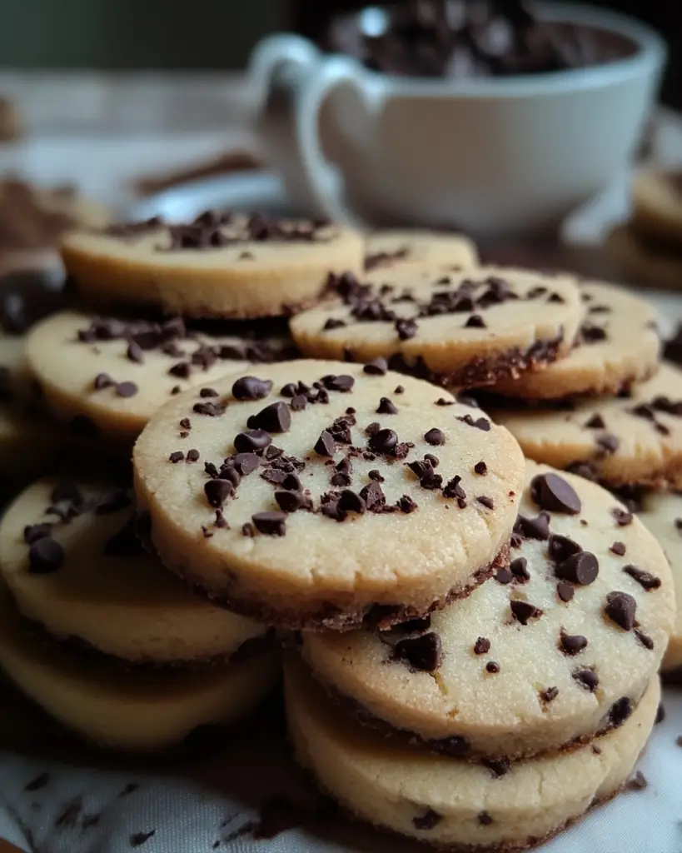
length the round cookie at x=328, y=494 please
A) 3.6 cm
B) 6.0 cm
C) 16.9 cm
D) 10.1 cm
B

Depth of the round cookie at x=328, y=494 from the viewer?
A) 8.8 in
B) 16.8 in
A

